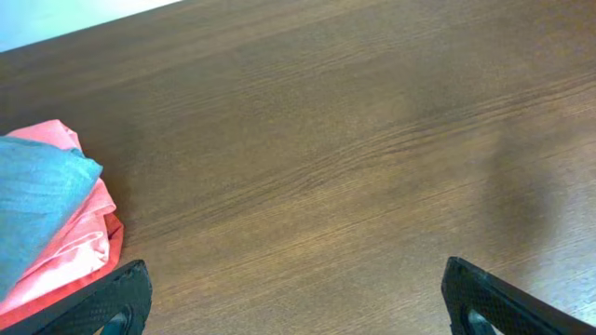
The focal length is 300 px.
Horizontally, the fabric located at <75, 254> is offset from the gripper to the left.
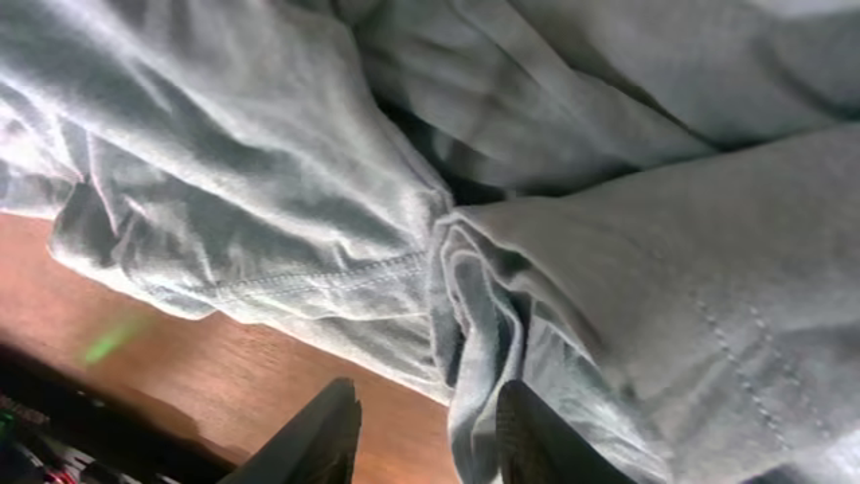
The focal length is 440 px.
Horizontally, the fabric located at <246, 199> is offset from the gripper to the left.
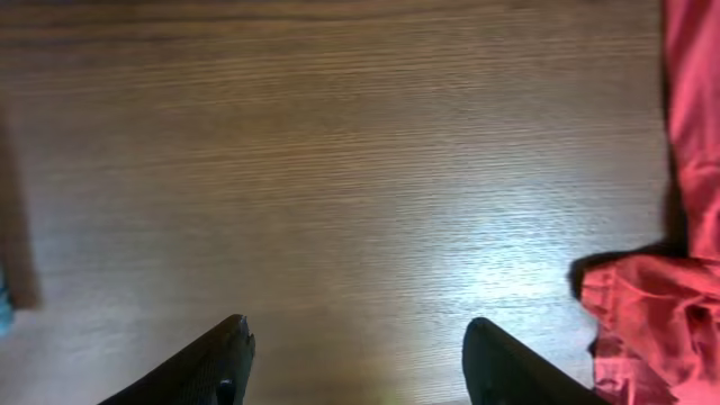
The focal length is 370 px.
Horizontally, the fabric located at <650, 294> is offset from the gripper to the right.
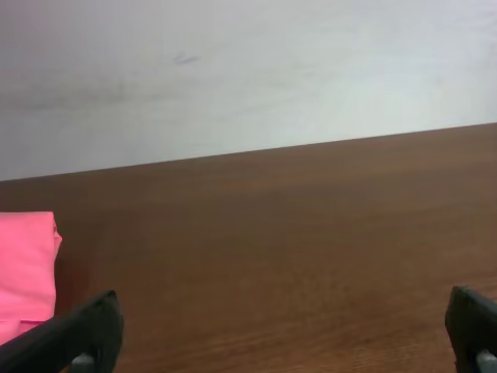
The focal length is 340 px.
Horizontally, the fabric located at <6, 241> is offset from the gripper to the left.
